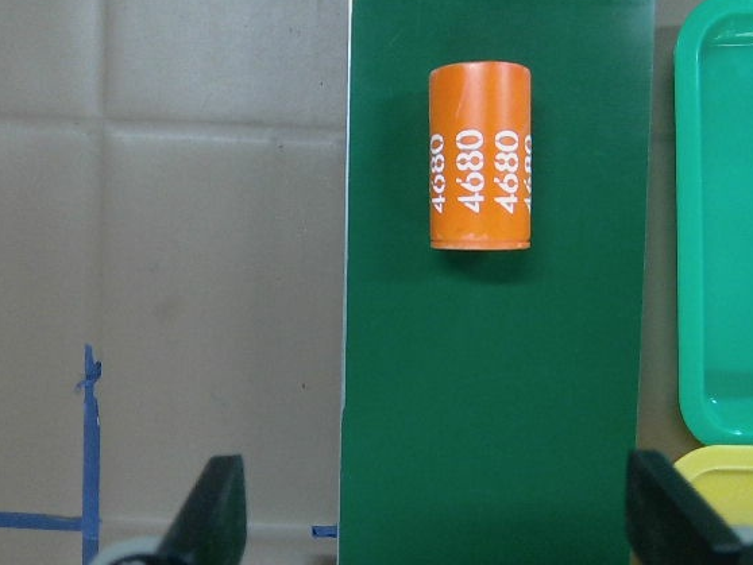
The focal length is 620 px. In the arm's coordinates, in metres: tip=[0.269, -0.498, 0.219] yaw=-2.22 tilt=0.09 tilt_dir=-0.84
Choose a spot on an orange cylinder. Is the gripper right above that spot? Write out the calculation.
Orange cylinder: pixel (478, 99)
Going straight down, the gripper lands at: (407, 357)
Offset right in the picture ≈ 0.031 m
Offset up in the picture ≈ 0.118 m
Picture right, in the arm's axes = (cos(yaw), sin(yaw)) = (cos(-2.22), sin(-2.22)) = (-0.605, -0.797)
Picture up, in the arm's axes = (-sin(yaw), cos(yaw)) = (0.797, -0.605)
Move = offset right × picture right + offset up × picture up = 0.031 × (-0.605, -0.797) + 0.118 × (0.797, -0.605) = (0.075, -0.096) m
Goal = tip + move = (0.269, -0.498) + (0.075, -0.096) = (0.344, -0.594) m
Distance to move = √(0.075² + (-0.096)²) = 0.122 m
Lined up (within 0.02 m)? 0.122 ≥ 0.02, so no
